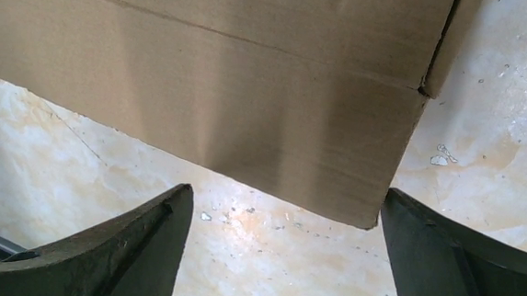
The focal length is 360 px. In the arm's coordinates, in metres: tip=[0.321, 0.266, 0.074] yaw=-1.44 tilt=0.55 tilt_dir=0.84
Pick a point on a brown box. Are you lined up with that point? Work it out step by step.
Brown box: pixel (274, 54)
Going straight down, the gripper lands at: (282, 196)
Offset right in the image ~ 0.001 m
Offset up in the image ~ 0.059 m
Image right, in the arm's axes = (cos(yaw), sin(yaw)) = (cos(-1.44), sin(-1.44)) = (0.130, -0.991)
Image up, in the arm's axes = (-sin(yaw), cos(yaw)) = (0.991, 0.130)
Move = offset right * image right + offset up * image up = 0.001 * (0.130, -0.991) + 0.059 * (0.991, 0.130) = (0.059, 0.007) m
New position = tip + move = (0.321, 0.266) + (0.059, 0.007) = (0.380, 0.273) m
Length of the move = sqrt(0.059**2 + 0.007**2) = 0.059 m
Lined up (within 0.02 m)? 0.059 >= 0.02, so no
